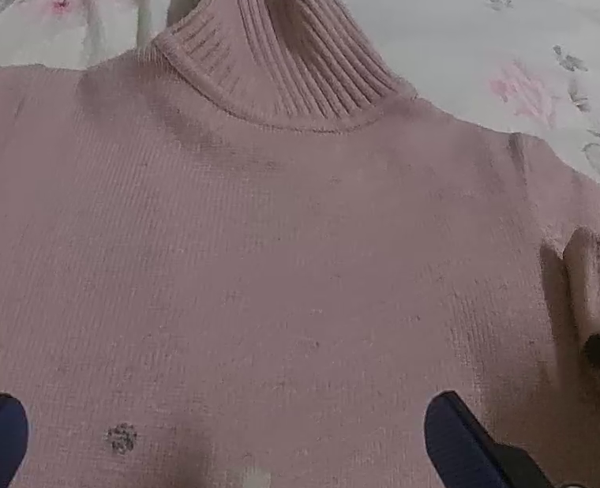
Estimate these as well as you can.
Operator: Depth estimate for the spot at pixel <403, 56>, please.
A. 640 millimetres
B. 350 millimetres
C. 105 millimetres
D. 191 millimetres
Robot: B
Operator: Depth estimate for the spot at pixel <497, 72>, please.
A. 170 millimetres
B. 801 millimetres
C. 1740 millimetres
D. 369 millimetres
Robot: D
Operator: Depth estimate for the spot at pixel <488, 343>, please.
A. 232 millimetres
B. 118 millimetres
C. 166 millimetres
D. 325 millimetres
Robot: A
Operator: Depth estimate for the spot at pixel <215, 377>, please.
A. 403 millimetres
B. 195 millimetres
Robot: B
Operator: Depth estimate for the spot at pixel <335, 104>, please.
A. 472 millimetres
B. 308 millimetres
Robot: B
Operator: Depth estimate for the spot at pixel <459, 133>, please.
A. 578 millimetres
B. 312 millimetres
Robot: B
